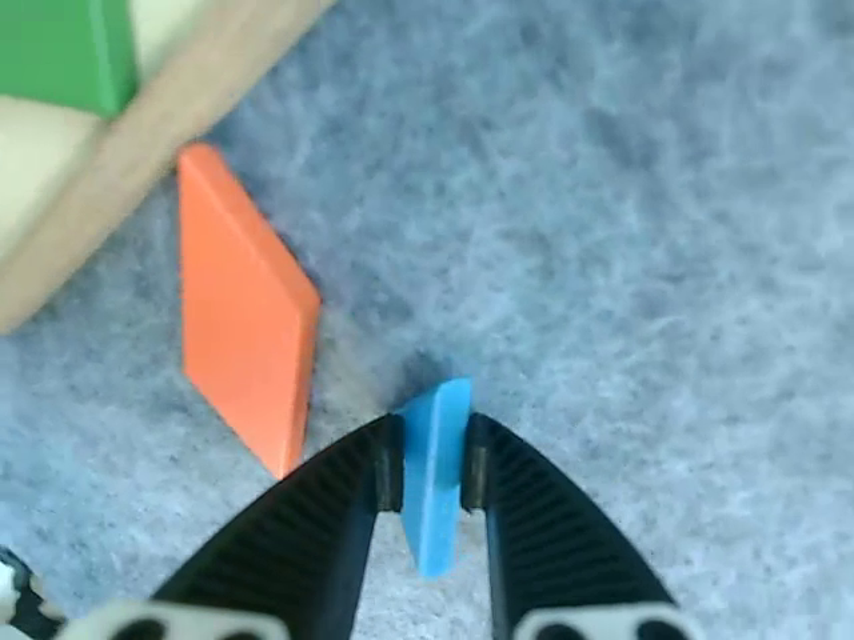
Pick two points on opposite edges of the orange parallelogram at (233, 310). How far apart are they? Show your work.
Real span ≈ 2.6 cm
Endpoints: (182, 312), (319, 309)
Span in pixels = √((319 − 182)² + (312 − 309)²) = 137 px
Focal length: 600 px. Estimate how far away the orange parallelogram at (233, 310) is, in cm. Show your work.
Depth = focal length × real span / span in pixels = 600 × 2.6 / 137 = 11.4 cm
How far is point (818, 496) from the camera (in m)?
0.125
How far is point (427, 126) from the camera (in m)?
0.101
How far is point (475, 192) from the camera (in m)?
0.105
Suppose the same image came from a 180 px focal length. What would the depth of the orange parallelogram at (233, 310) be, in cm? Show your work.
Depth = focal length × real span / span in pixels = 180 × 2.6 / 137 = 3.4 cm
